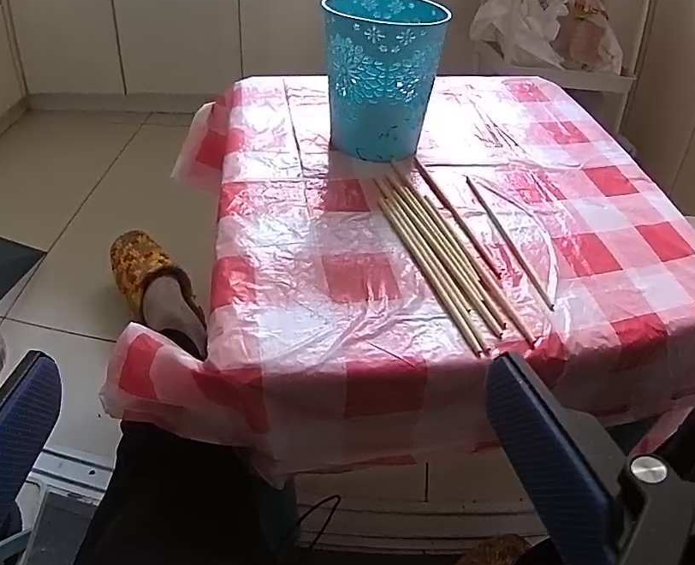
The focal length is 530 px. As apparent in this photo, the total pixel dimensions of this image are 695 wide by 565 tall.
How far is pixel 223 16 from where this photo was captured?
123.8 cm

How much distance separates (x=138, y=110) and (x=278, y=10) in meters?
0.552

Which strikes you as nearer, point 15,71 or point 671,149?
point 671,149

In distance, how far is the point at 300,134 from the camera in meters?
0.584

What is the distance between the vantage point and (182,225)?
112.1 centimetres

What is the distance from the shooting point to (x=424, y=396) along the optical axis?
376mm

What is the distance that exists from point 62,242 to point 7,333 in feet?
0.891

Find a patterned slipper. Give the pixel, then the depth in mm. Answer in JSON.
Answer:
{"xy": [150, 264], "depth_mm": 899}

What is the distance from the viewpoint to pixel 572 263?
0.454 m

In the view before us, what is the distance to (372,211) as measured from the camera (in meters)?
0.492

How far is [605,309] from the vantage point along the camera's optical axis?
41.0 cm

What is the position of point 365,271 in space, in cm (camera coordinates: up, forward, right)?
(0.9, 42.9, 1.5)

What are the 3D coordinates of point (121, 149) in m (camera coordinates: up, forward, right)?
(0.360, 1.324, -0.620)

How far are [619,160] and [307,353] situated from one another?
0.487m

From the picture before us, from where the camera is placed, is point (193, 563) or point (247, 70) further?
point (247, 70)

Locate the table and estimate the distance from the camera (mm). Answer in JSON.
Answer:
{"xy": [325, 303], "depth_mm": 399}

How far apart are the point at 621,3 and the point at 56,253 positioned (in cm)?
148.5

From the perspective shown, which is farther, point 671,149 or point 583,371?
point 671,149

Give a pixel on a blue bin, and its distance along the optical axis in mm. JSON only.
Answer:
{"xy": [385, 76], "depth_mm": 483}

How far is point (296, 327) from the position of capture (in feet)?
1.239
